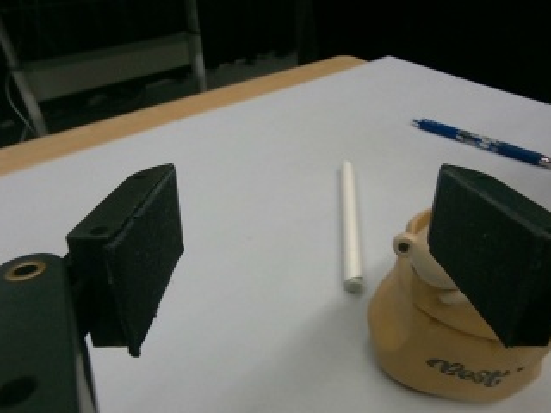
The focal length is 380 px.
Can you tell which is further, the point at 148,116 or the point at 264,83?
the point at 264,83

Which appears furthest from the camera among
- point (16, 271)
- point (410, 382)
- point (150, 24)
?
point (150, 24)

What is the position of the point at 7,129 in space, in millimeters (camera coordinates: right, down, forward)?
(-1154, -331, 1610)

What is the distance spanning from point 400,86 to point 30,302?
552 millimetres

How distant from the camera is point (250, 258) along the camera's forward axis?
0.887 ft

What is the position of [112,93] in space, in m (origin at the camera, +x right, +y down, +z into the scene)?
(-0.910, -0.632, 2.094)

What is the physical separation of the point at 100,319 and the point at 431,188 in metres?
0.318

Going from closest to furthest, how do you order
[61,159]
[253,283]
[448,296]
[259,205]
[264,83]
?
1. [448,296]
2. [253,283]
3. [259,205]
4. [61,159]
5. [264,83]

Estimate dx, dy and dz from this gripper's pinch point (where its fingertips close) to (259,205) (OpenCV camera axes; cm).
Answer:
(-1.9, 0.4, 21.2)

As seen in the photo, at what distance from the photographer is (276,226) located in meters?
0.298

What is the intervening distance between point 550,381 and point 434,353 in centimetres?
8.4

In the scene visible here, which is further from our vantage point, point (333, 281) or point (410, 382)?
point (333, 281)

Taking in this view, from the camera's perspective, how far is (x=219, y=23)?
7.587ft

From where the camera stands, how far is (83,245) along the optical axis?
7.2cm

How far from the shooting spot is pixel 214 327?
22.6cm

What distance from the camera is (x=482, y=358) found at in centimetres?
16.1

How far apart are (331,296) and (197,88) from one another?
1.811 m

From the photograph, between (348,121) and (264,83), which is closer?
(348,121)

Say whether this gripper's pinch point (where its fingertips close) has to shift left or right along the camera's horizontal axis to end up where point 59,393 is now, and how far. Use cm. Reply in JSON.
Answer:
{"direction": "left", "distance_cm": 3.3}

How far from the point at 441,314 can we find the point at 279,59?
2676 mm

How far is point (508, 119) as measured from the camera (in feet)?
1.469

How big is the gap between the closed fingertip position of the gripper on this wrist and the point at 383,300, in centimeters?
12.0

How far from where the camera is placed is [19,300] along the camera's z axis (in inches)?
2.46

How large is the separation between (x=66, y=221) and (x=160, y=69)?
5.488ft

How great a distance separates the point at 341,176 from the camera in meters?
0.340

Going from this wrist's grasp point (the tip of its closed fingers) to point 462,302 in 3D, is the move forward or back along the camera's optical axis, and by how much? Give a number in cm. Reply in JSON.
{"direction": "forward", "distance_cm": 4.0}

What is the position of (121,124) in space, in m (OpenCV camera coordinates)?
(-0.195, -0.104, 0.475)
